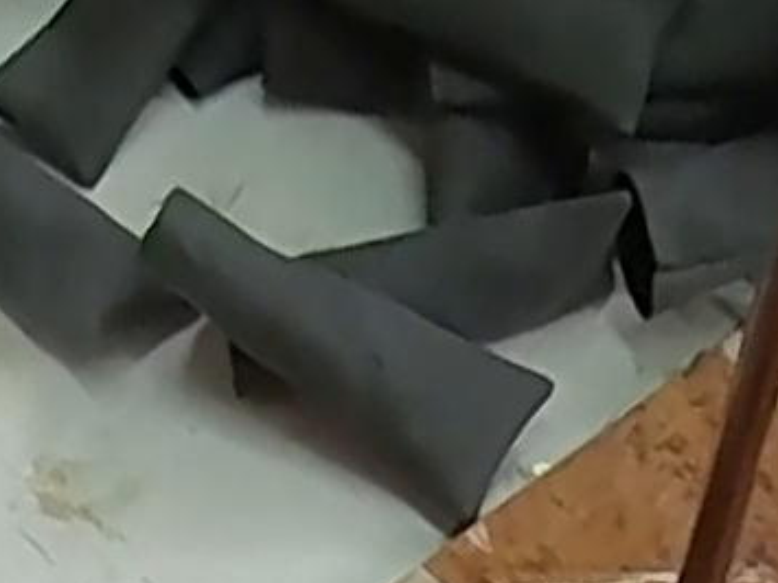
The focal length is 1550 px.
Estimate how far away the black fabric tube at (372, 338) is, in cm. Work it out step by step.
Edges: (143, 238), (506, 456)
Actual span: about 10.7 cm
Apparent span = sqrt((506 - 143)^2 + (456 - 238)^2) = 423 px
Depth = focal length * actual span / apparent span = 1550 * 10.7 / 423 = 39.2 cm
